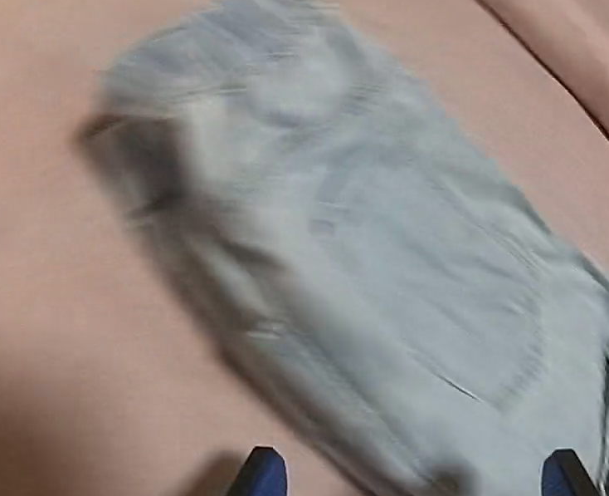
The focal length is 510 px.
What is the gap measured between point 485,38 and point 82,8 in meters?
0.365

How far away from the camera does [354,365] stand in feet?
0.451

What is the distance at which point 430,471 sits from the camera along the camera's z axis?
137 mm

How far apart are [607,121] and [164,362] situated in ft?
1.885

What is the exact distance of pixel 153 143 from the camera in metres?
0.138

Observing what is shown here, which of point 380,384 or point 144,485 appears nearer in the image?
point 144,485

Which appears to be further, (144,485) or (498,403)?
(498,403)

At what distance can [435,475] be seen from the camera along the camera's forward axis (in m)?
0.137

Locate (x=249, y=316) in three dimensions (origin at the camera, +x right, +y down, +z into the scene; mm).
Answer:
(-15, 17, 133)

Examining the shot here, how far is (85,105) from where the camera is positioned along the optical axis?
0.157 metres

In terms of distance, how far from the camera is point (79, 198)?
140mm

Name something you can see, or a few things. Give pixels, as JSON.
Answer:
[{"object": "pants", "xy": [387, 252]}]

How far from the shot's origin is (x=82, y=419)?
0.110 m

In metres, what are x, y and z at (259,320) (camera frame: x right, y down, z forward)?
(-0.012, 0.018, 0.133)

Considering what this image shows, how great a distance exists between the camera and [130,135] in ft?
0.463

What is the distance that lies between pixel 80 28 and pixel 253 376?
0.475ft

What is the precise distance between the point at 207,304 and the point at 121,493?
2.18 inches

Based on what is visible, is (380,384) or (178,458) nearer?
(178,458)
